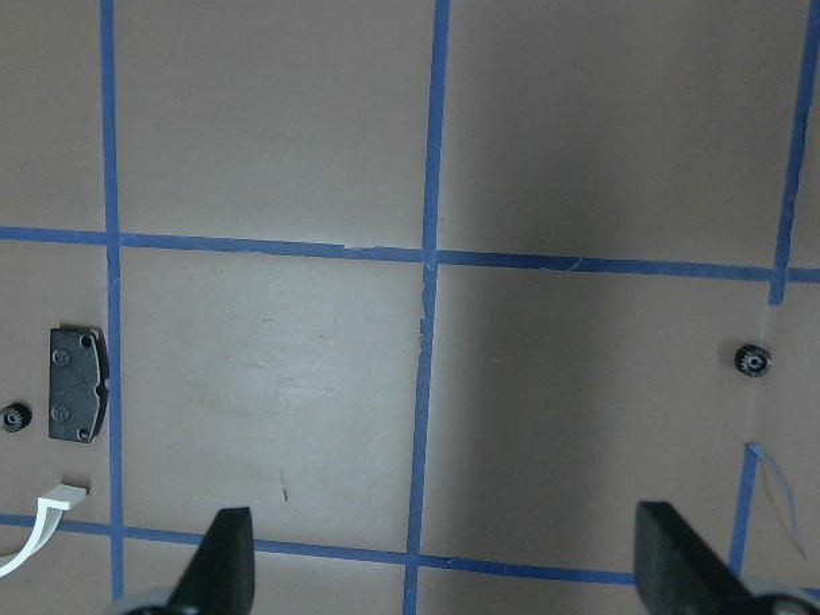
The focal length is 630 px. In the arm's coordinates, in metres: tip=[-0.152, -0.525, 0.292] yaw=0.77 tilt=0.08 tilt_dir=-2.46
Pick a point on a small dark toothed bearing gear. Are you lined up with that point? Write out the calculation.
Small dark toothed bearing gear: at (753, 358)
Where the gripper would land: (444, 327)
Error right in the picture ≈ 0.215 m
Error up in the picture ≈ -0.024 m
Picture right, in the arm's axes = (cos(yaw), sin(yaw)) = (cos(0.77), sin(0.77)) = (0.718, 0.696)
Picture up, in the arm's axes = (-sin(yaw), cos(yaw)) = (-0.696, 0.718)
Move = error right * picture right + error up * picture up = 0.215 * (0.718, 0.696) + (-0.024) * (-0.696, 0.718) = (0.171, 0.132) m
New position = tip + move = (-0.152, -0.525) + (0.171, 0.132) = (0.019, -0.393) m
Length of the move = sqrt(0.171^2 + 0.132^2) = 0.216 m
Lined up (within 0.02 m)? 0.216 >= 0.02, so no
